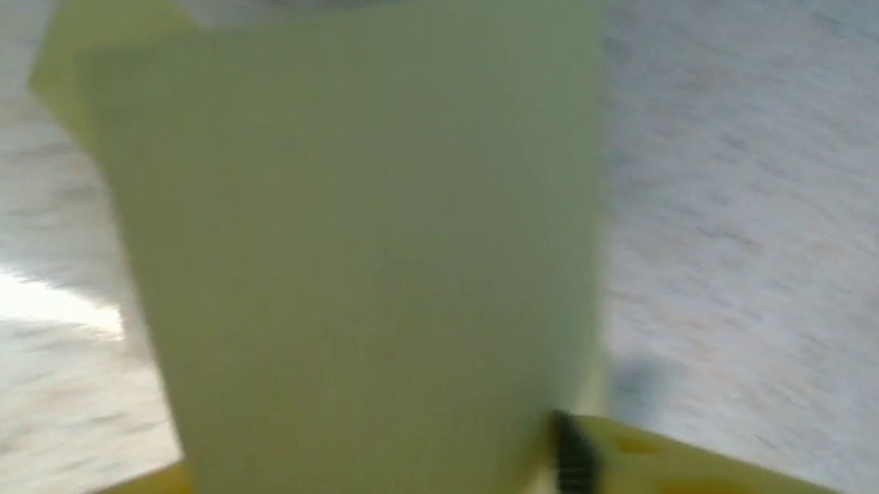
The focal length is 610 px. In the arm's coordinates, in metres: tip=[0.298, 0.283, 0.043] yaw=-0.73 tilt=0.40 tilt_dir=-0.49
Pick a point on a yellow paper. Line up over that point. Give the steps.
Yellow paper: at (107, 7)
Going straight down, the gripper lands at: (457, 444)
Offset right in the image ≈ -0.039 m
Offset up in the image ≈ 0.064 m
Image right, in the arm's axes = (cos(yaw), sin(yaw)) = (cos(-0.73), sin(-0.73)) = (0.745, -0.667)
Image up, in the arm's axes = (-sin(yaw), cos(yaw)) = (0.667, 0.745)
Move = offset right × image right + offset up × image up = -0.039 × (0.745, -0.667) + 0.064 × (0.667, 0.745) = (0.014, 0.074) m
New position = tip + move = (0.298, 0.283) + (0.014, 0.074) = (0.312, 0.357) m
Length of the move = √(0.014² + 0.074²) = 0.075 m
Lined up before moving (within 0.02 m)? 0.075 ≥ 0.02, so no
